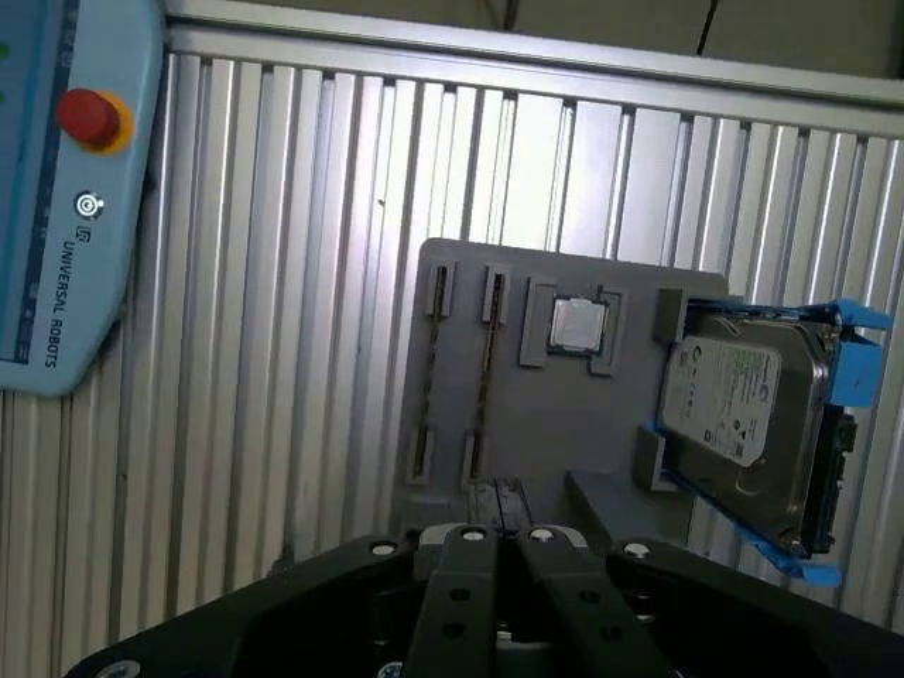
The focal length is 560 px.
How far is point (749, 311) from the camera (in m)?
0.288
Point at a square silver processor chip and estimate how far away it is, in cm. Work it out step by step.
Pixel: (579, 318)
Opposite edges: (574, 351), (582, 298)
Apparent size = √((582 - 574)² + (351 - 298)²) = 54 px
Real size ≈ 3.4 cm
Distance from the camera = focal length · real size / apparent size = 560 · 3.4 / 54 = 35.3 cm
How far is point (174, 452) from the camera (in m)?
0.384
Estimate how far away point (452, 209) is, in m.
0.370
